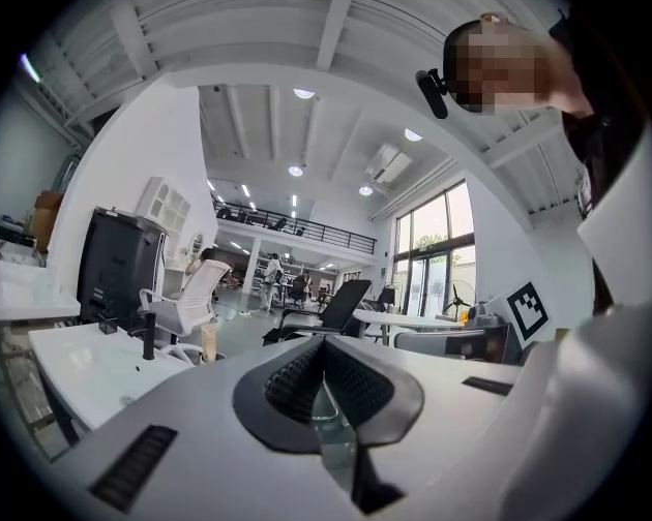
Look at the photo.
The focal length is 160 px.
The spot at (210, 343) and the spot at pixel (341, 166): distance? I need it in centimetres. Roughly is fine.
~685 centimetres
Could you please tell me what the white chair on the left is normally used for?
It is normally used for sitting on, usually at a desk.
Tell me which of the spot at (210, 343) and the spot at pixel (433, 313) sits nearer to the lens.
The spot at (210, 343)
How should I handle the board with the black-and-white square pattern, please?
Hold it by its edges and avoid bending, scratching or smudging the printed pattern.
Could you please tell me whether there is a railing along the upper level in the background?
Yes, a dark railing runs along the upper level.
